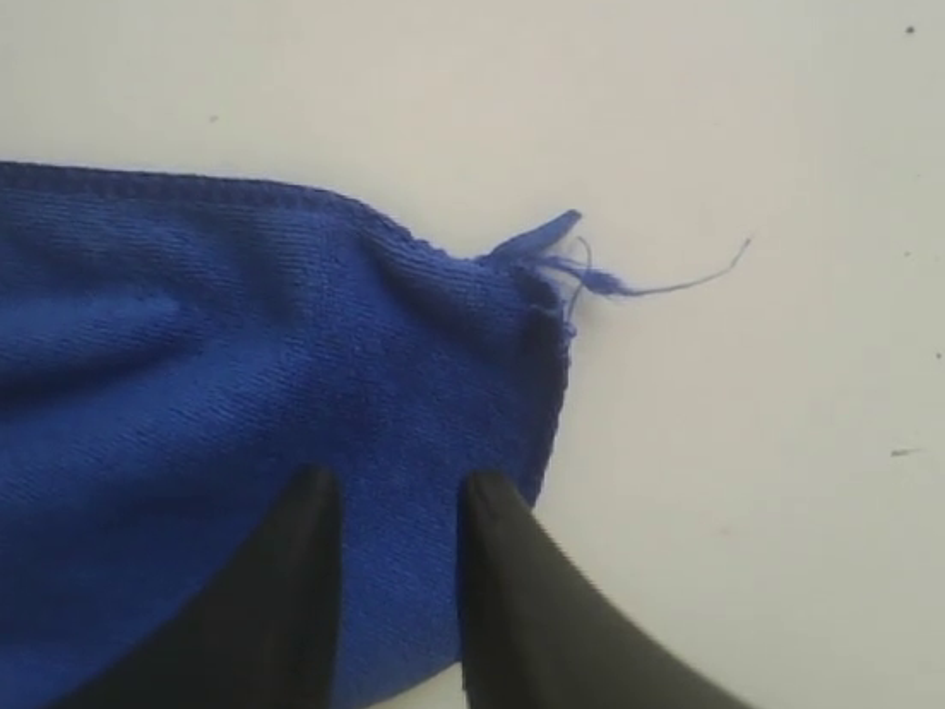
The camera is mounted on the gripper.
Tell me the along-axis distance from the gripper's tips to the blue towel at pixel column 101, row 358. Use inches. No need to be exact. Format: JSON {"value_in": 3}
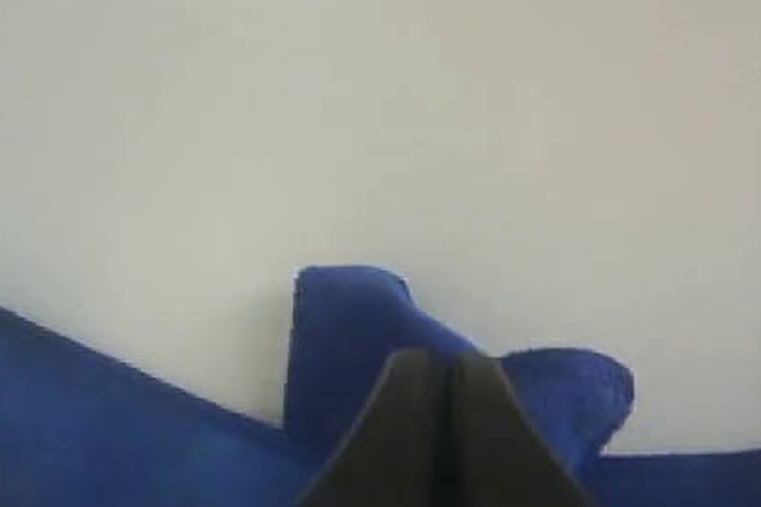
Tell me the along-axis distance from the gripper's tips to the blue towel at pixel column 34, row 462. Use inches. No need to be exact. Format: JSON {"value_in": 5}
